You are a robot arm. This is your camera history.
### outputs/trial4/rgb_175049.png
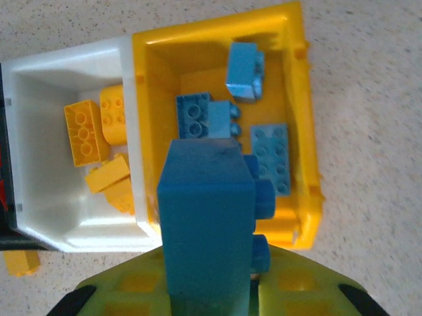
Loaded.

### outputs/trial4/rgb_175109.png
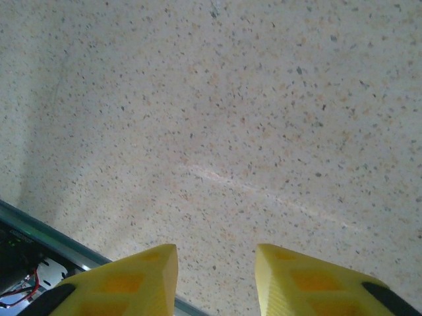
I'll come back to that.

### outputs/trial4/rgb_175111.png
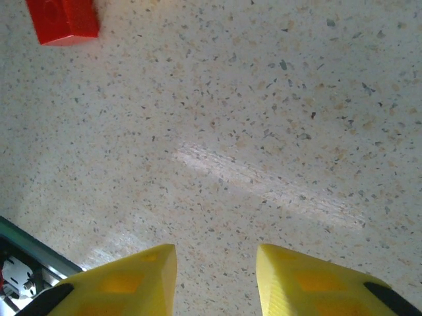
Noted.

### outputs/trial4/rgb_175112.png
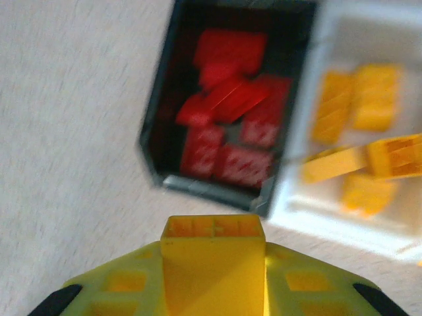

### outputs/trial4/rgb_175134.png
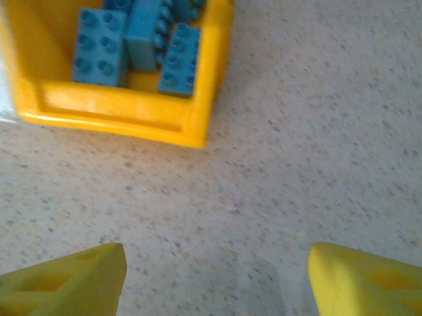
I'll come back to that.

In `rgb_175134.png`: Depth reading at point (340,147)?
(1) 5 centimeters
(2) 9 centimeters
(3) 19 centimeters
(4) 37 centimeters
3
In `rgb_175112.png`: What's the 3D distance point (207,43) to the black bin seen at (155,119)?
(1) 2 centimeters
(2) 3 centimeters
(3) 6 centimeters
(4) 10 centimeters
4
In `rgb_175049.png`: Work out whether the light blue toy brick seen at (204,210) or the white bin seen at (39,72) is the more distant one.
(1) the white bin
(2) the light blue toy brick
1
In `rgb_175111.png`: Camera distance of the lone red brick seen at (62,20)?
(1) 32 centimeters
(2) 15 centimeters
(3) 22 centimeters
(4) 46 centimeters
2
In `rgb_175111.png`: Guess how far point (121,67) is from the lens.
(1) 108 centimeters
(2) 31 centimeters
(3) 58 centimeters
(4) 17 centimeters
4
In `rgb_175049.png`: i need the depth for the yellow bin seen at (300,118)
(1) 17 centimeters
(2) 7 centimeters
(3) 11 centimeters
1
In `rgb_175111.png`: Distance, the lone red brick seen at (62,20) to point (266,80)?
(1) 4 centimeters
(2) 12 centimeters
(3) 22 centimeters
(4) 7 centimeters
2
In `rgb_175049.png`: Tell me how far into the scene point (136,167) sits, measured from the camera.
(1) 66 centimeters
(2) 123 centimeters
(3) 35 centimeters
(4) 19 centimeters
4
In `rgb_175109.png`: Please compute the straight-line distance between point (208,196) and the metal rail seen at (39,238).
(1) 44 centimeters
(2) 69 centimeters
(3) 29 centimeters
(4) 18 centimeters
3
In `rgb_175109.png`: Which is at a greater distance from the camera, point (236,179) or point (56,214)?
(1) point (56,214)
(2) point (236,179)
1
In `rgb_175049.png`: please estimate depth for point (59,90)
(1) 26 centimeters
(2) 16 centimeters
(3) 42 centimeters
1
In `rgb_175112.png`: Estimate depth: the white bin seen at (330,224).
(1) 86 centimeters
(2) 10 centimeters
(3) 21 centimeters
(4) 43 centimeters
3
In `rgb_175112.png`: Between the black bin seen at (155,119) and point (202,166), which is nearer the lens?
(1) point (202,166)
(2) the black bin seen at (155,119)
2
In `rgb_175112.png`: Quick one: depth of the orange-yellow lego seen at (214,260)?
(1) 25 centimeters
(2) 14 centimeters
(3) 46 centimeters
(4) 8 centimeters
4
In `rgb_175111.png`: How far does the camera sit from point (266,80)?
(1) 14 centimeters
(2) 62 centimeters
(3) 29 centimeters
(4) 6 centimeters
1
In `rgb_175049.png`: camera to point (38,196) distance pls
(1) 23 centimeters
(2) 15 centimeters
1
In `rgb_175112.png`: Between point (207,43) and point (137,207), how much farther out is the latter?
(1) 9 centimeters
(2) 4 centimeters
2
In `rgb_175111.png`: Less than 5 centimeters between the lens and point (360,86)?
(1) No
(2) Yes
1
